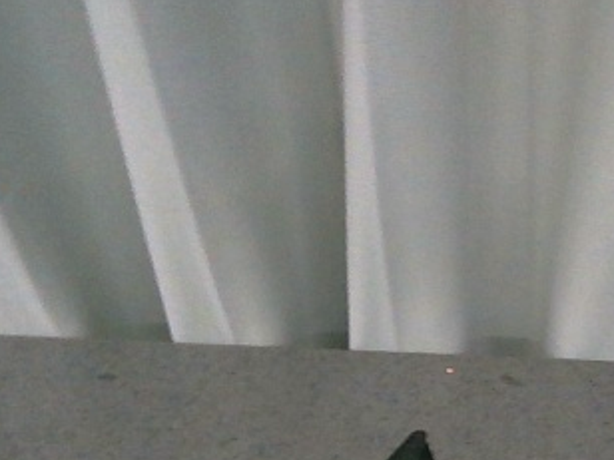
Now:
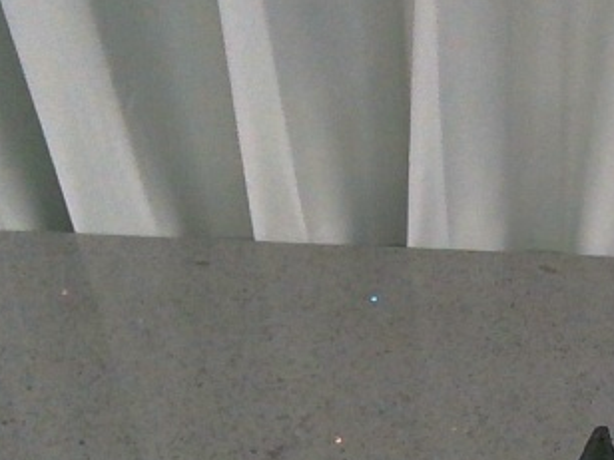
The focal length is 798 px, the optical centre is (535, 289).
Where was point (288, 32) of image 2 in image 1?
[192, 122]
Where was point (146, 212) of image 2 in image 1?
[44, 321]
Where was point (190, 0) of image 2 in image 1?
[76, 77]
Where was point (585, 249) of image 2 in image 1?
[554, 355]
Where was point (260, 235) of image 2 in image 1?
[177, 340]
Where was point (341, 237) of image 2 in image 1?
[273, 344]
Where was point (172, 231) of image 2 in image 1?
[72, 334]
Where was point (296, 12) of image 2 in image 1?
[201, 99]
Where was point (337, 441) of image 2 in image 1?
out of view
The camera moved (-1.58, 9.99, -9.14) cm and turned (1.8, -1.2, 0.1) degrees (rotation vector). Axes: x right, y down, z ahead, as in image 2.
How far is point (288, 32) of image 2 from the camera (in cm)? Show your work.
Same point in image 1: (192, 122)
Lens distortion: small
With the camera's turn undone = (192, 122) rotated by (-1.8, 1.2, -0.1) degrees = (213, 150)
Shift in y = 150 - 32 = 118 px
Pixels from centre = 150 - 289 = -139 px
Depth = (focal length * move down - pixels from centre * move ahead) / shift = (798 * 9.99 - (-139) * (-9.14)) / 118 = (7972.02 - 1270.46) / 118 = 6701.56 / 118 = 56.8 cm
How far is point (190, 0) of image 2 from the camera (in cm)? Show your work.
Same point in image 1: (76, 77)
Lens distortion: small
With the camera's turn undone = (76, 77) rotated by (-1.8, 1.2, -0.1) degrees = (101, 107)
Shift in y = 107 - 0 = 107 px
Pixels from centre = 107 - 289 = -182 px
Depth = (focal length * move down - pixels from centre * move ahead) / shift = (798 * 9.99 - (-182) * (-9.14)) / 107 = (7972.02 - 1663.48) / 107 = 6308.54 / 107 = 59.0 cm
